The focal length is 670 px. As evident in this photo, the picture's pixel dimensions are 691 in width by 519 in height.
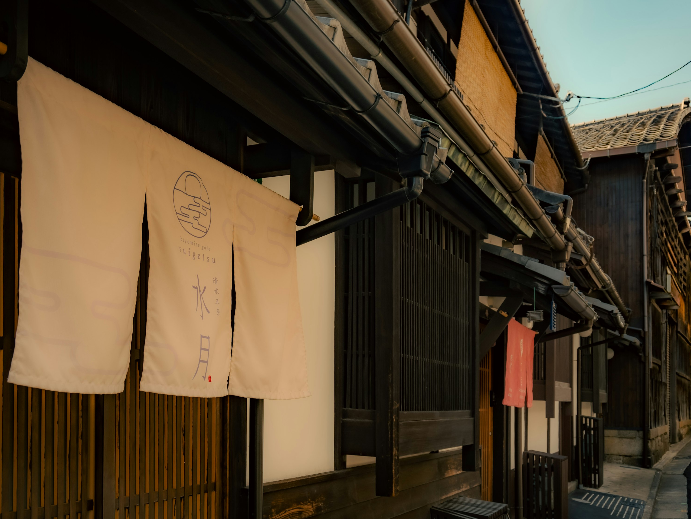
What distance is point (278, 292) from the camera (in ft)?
13.9

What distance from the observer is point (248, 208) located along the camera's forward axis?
401 cm

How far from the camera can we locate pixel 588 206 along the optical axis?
2392cm

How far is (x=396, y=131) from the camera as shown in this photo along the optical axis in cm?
394

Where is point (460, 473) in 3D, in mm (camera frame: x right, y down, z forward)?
(1386, 2560, 8053)

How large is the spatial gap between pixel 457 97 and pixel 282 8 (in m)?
3.38

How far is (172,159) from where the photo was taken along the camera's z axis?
342 centimetres

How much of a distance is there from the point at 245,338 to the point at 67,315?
139 centimetres

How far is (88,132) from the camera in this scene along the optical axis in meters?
2.87

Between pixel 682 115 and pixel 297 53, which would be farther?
pixel 682 115

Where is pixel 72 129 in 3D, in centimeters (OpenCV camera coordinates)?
(-113, -54, 279)

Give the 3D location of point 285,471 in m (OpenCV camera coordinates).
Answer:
(-0.43, 1.53, 4.84)

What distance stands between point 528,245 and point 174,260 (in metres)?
8.77

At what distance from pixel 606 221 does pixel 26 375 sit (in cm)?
2350

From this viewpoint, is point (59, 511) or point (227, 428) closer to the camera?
point (59, 511)

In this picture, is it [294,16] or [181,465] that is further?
[181,465]

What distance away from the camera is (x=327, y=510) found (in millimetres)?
5157

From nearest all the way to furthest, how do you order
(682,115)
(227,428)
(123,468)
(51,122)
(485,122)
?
(51,122)
(123,468)
(227,428)
(485,122)
(682,115)

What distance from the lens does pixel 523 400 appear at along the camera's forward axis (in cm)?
986

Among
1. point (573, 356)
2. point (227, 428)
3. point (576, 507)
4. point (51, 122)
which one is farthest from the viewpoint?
point (573, 356)

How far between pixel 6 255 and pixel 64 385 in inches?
26.6

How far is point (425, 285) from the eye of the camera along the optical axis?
243 inches

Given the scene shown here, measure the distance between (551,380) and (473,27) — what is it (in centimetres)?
696
